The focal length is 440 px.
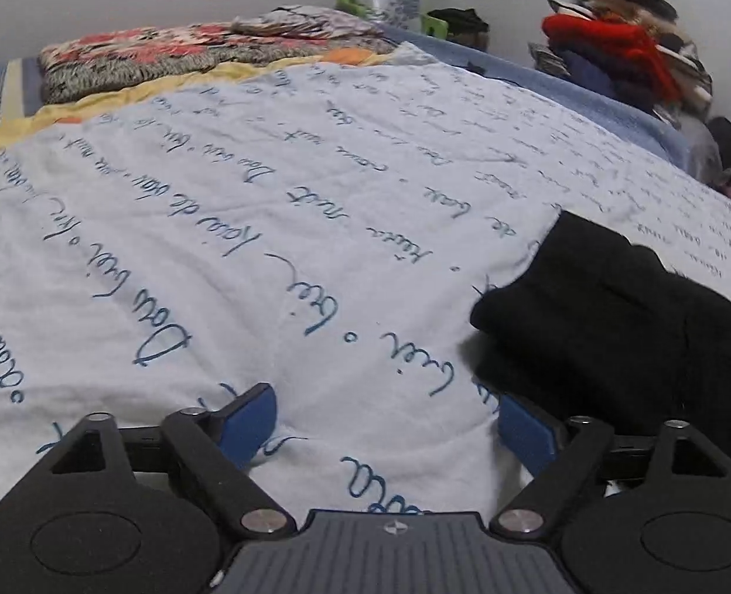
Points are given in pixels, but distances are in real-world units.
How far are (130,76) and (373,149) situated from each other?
51.5 cm

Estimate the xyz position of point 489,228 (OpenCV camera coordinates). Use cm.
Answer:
(8.0, -4.4, 27.0)

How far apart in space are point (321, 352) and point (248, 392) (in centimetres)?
4.6

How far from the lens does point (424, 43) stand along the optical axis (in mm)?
1235

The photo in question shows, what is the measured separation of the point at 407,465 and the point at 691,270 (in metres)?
0.304

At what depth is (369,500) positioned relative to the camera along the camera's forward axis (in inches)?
4.82

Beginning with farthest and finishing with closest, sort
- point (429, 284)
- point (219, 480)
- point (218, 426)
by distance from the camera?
1. point (429, 284)
2. point (218, 426)
3. point (219, 480)

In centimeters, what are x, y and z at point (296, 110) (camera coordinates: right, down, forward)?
(-7.1, -18.7, 40.6)

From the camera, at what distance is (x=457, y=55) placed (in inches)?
46.16

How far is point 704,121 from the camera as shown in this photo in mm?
1593

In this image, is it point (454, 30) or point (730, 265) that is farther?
point (454, 30)

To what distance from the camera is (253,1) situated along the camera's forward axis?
1709 millimetres

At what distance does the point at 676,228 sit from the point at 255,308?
0.405 m

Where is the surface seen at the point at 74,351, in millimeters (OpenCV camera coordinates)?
(-116, 22, 143)

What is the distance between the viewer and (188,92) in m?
0.444

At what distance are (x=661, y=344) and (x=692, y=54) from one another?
2153 mm

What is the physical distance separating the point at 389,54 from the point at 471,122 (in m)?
0.373

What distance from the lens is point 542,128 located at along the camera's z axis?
0.526 meters

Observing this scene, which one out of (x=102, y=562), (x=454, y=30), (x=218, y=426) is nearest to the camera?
(x=102, y=562)

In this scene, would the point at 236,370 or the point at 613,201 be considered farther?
the point at 613,201

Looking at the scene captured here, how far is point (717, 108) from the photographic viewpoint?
5.305 feet

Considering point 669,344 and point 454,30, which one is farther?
point 454,30

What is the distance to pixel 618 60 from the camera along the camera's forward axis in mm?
1426
